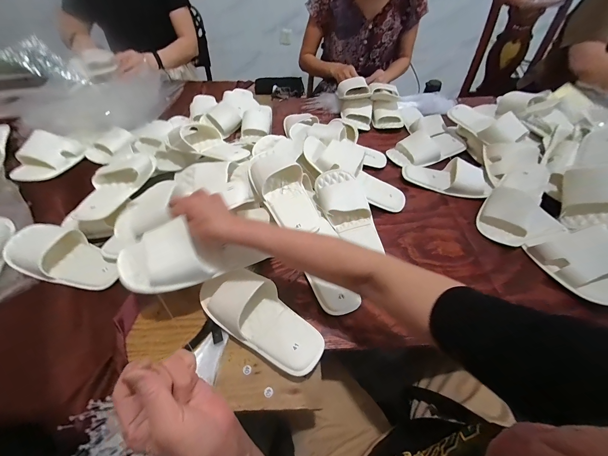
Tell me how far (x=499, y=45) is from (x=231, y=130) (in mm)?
1582

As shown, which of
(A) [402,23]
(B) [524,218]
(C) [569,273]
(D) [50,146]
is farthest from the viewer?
(A) [402,23]

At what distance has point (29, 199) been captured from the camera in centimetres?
61.7

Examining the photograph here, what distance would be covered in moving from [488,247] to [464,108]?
45.4cm

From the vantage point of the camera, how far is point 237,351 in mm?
425

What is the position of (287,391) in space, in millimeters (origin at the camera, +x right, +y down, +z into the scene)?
(-24, 243, 387)

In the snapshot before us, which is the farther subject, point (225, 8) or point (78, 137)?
point (225, 8)

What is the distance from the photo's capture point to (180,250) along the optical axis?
15.36 inches

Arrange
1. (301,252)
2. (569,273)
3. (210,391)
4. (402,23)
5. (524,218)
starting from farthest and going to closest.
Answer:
(402,23) > (524,218) > (569,273) > (301,252) > (210,391)

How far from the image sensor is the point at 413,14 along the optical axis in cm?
95.1

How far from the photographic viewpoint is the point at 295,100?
0.99 meters

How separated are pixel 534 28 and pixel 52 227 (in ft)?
7.29

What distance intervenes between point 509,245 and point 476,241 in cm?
6.2

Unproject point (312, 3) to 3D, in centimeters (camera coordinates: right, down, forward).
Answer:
(3.0, -82.4, 95.6)

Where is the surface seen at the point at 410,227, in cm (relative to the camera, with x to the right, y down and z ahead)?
(23.8, -0.1, 58.1)

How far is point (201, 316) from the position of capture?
452 millimetres

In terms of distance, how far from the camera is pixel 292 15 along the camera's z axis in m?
1.97

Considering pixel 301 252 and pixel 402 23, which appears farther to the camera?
pixel 402 23

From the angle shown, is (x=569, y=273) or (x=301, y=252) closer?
(x=301, y=252)

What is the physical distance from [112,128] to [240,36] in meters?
2.02

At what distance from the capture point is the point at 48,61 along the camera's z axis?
2.456 ft

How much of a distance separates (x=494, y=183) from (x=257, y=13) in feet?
7.52

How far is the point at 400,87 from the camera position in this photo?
131.2 cm
